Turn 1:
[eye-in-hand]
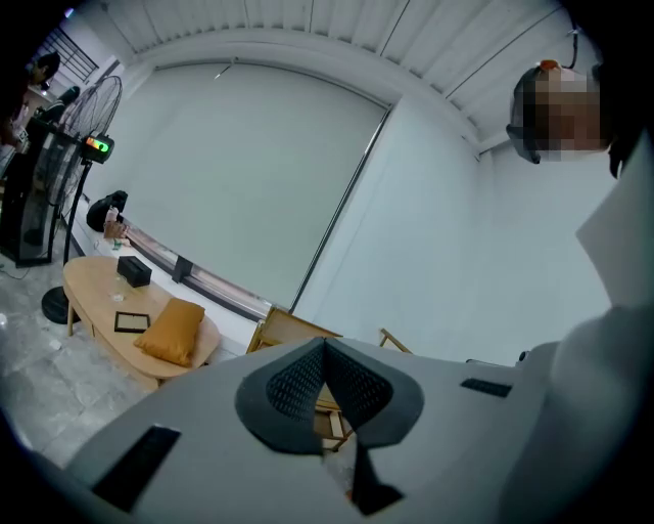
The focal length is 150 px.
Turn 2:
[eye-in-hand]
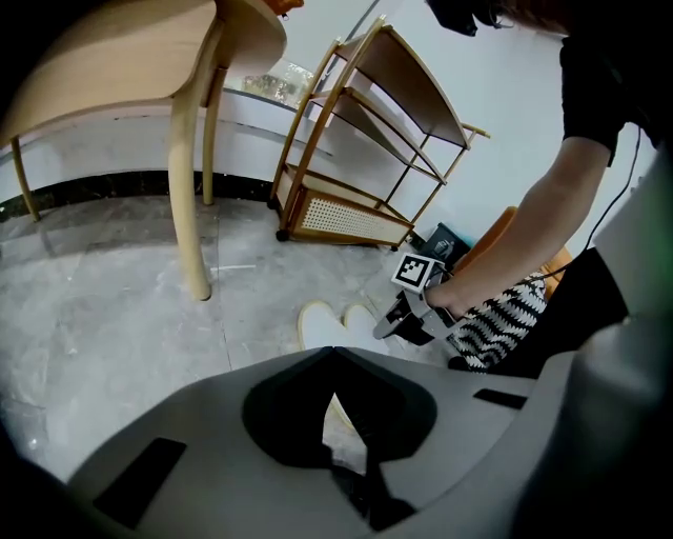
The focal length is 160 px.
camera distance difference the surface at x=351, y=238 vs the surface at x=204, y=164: 275 mm.
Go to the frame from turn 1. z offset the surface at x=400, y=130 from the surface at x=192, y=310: 280 mm.
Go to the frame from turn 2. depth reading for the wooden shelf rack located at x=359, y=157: 672 mm.
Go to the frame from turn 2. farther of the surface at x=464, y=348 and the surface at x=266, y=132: The surface at x=464, y=348.
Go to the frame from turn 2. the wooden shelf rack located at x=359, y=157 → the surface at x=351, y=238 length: 424 mm.
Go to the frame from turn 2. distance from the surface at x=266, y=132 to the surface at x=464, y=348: 1115 mm.
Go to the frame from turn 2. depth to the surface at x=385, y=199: 966 mm.
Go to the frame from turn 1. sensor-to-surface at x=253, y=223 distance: 896 mm.
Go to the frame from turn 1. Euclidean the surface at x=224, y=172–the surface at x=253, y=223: 425 mm.
